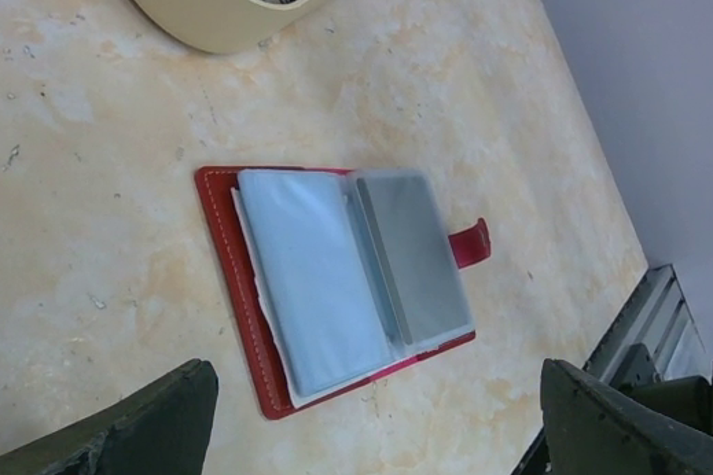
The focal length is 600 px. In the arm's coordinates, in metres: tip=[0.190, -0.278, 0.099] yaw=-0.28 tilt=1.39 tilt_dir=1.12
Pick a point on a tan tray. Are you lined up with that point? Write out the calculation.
Tan tray: pixel (221, 21)
Spot straight below the gripper: (193, 431)
Error right in the picture: about -0.031 m, after correcting for the viewing angle (in raw pixels, the point is right of the landing spot)
Error up in the picture: about 0.148 m
Picture right, in the arm's axes = (cos(yaw), sin(yaw)) = (cos(-0.28), sin(-0.28)) = (0.961, -0.276)
Picture up, in the arm's axes = (-sin(yaw), cos(yaw)) = (0.276, 0.961)
Move = error right * picture right + error up * picture up = -0.031 * (0.961, -0.276) + 0.148 * (0.276, 0.961) = (0.011, 0.151) m
Target = tip + move = (0.190, -0.278) + (0.011, 0.151) = (0.201, -0.127) m
Length of the move = sqrt(0.011^2 + 0.151^2) = 0.151 m
Lined up (within 0.02 m)? 0.151 >= 0.02, so no
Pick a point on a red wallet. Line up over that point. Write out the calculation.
Red wallet: pixel (217, 183)
Spot straight below the gripper: (193, 431)
Error right in the picture: about -0.009 m, after correcting for the viewing angle (in raw pixels, the point is right of the landing spot)
Error up in the picture: about 0.097 m
Picture right, in the arm's axes = (cos(yaw), sin(yaw)) = (cos(-0.28), sin(-0.28)) = (0.961, -0.276)
Picture up, in the arm's axes = (-sin(yaw), cos(yaw)) = (0.276, 0.961)
Move = error right * picture right + error up * picture up = -0.009 * (0.961, -0.276) + 0.097 * (0.276, 0.961) = (0.018, 0.096) m
Target = tip + move = (0.190, -0.278) + (0.018, 0.096) = (0.208, -0.182) m
Length of the move = sqrt(0.018^2 + 0.096^2) = 0.098 m
Lined up already (within 0.02 m)? 0.098 >= 0.02, so no
